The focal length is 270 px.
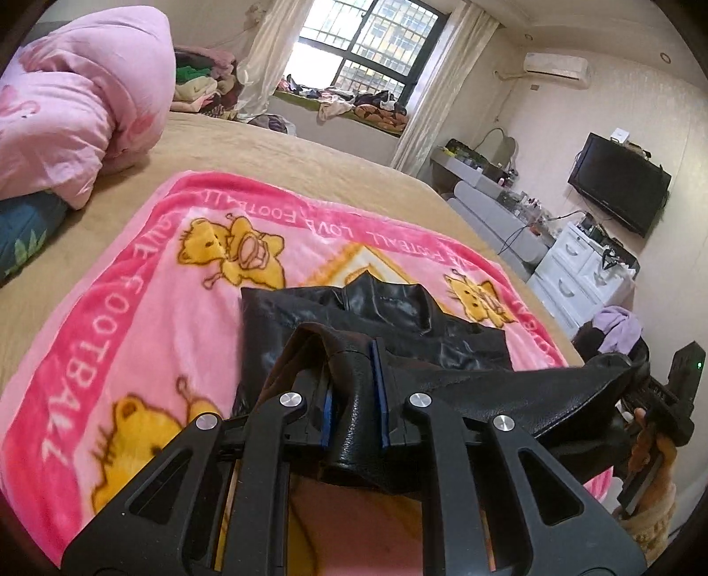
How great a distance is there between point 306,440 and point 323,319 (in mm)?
268

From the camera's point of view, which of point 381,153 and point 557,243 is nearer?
point 557,243

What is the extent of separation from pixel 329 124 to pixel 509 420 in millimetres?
2889

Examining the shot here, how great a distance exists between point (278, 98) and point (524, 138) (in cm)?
243.2

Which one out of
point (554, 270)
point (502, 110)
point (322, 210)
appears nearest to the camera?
point (322, 210)

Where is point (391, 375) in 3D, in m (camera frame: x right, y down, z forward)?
(0.014, 0.033, 0.093)

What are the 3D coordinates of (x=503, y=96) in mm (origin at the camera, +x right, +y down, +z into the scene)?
(1722, -2152, 2239)

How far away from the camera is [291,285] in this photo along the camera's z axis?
1.398ft

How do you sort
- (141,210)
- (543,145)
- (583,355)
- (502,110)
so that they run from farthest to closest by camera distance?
1. (502,110)
2. (543,145)
3. (583,355)
4. (141,210)

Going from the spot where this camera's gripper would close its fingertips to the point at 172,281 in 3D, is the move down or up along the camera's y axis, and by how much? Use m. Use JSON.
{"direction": "up", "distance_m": 0.039}

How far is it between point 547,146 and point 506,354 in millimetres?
2377

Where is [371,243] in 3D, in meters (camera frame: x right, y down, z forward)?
(0.044, -0.097, 0.650)

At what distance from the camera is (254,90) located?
186.7 centimetres

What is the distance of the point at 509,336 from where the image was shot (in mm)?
552

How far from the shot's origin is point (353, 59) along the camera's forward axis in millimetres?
2485

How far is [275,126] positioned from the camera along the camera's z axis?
6.626 feet

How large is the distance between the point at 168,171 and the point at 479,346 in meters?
0.865

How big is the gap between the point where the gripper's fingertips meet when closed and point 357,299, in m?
0.287

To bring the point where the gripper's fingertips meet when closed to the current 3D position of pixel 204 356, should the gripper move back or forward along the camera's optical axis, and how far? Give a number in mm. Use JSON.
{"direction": "forward", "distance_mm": 138}

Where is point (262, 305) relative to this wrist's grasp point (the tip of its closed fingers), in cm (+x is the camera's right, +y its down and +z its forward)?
(-11.0, -0.9, 19.0)

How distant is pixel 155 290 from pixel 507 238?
2012 mm

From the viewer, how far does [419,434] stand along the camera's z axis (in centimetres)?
6.7

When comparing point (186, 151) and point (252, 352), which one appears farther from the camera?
point (186, 151)

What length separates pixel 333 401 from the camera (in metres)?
0.085

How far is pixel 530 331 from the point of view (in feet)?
2.007

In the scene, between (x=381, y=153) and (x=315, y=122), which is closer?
(x=315, y=122)

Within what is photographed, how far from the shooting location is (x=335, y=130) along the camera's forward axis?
2.466 meters
